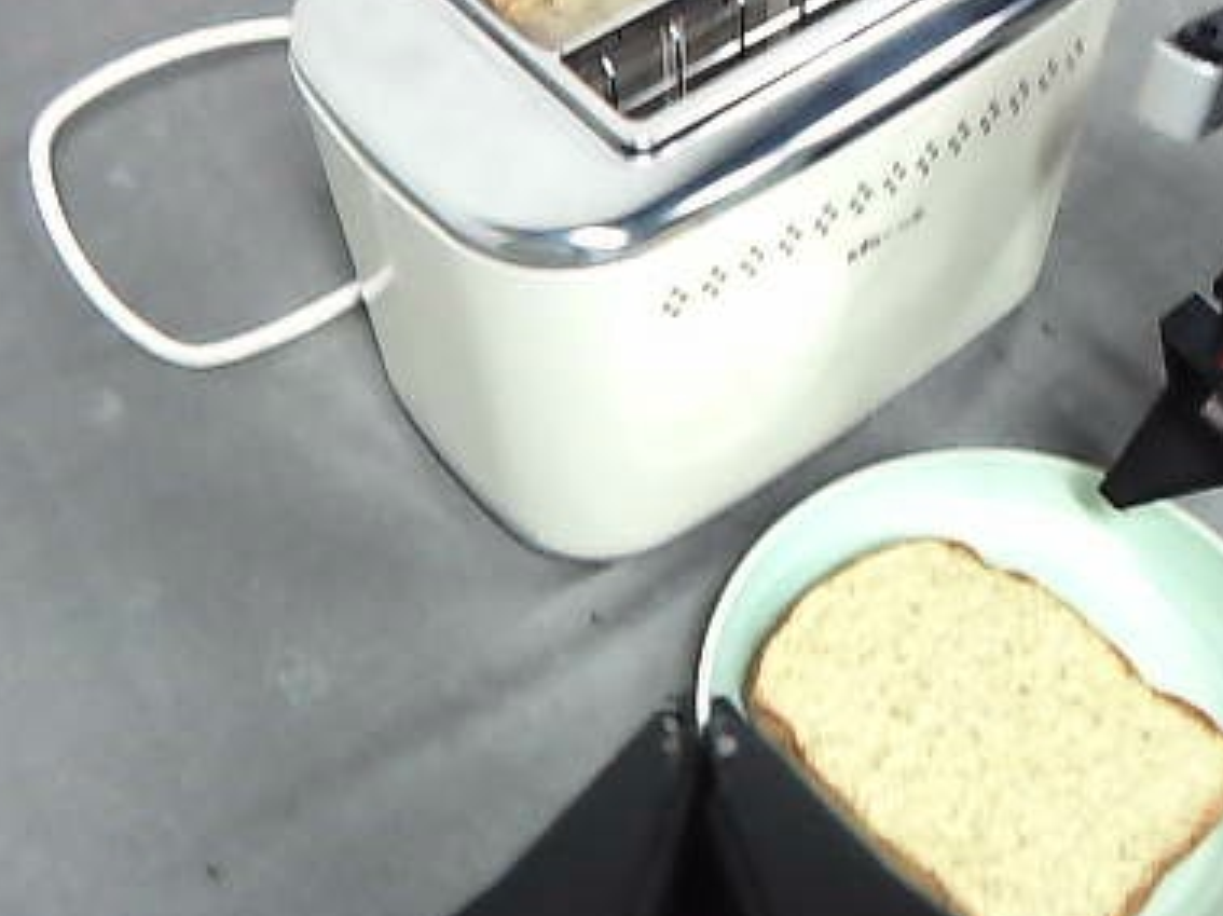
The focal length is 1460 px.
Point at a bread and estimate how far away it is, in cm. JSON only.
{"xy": [978, 729], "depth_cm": 47.4}
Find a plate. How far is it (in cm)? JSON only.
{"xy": [1150, 574], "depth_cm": 51.9}
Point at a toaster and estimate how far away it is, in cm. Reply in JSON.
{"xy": [661, 244], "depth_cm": 38.5}
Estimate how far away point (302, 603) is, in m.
0.530
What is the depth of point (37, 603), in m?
0.533
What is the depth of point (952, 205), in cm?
47.2
